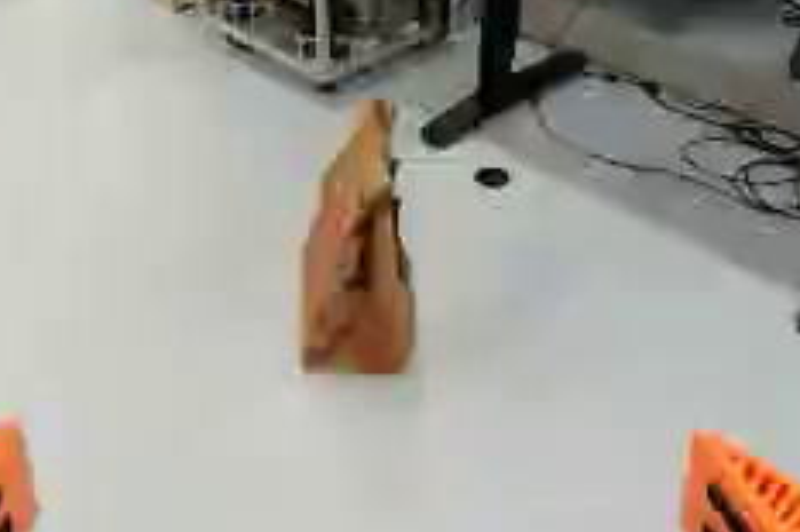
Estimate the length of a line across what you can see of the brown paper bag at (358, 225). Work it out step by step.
Physical size ~ 43.0 cm
Endpoints: (358, 118), (358, 372)
Size in the image = 372 - 118 = 254 px
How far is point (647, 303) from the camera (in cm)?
145.0
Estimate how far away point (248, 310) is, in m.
1.44
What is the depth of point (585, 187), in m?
1.72
